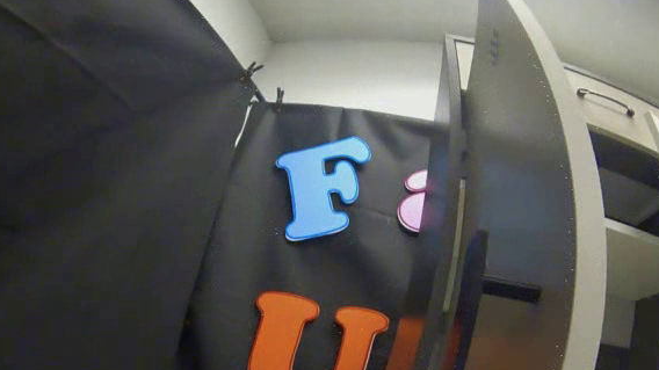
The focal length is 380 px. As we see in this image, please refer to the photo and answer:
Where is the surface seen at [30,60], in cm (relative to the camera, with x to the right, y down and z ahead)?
(-44.6, -27.5, 43.2)

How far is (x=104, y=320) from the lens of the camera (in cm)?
54.3

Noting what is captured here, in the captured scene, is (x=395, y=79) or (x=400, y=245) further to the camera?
(x=395, y=79)

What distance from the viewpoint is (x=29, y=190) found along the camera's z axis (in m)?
0.454

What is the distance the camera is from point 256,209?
1004mm

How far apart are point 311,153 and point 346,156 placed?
10.5cm

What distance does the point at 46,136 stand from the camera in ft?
1.597

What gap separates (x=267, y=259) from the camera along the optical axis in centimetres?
91.5

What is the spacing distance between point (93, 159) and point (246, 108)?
70.6 cm

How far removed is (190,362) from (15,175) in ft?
2.010

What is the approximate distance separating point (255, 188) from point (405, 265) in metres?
0.479

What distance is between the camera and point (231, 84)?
3.746 feet

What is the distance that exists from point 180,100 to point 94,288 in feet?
1.841

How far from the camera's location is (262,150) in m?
1.165

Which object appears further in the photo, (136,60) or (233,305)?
(233,305)

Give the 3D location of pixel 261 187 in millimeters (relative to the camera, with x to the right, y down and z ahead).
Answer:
(-193, 6, 1060)

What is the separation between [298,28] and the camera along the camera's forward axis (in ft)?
7.550

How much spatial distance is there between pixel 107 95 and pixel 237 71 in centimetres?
59.9

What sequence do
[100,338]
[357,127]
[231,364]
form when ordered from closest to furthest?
[100,338]
[231,364]
[357,127]

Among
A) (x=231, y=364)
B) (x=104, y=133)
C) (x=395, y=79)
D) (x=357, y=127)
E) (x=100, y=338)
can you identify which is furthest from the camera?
(x=395, y=79)

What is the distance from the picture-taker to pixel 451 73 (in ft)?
1.692

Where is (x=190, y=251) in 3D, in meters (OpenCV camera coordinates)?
(-0.327, 0.171, 0.819)
